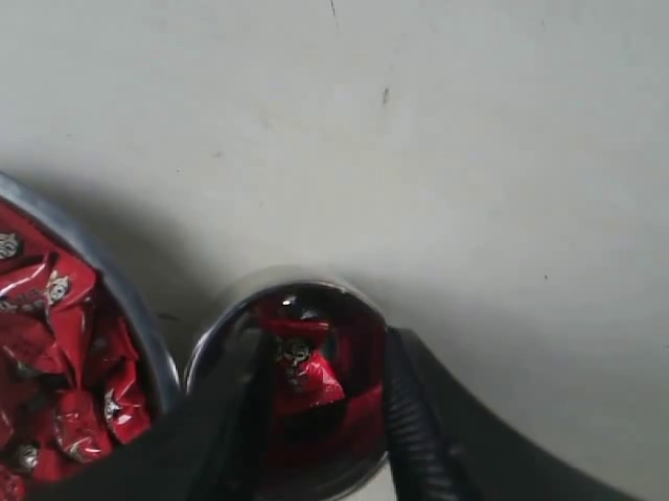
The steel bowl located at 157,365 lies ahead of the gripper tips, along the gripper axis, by 5.5 cm.
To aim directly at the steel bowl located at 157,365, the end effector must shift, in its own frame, down.
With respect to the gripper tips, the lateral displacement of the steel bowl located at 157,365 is 6.1 cm left.
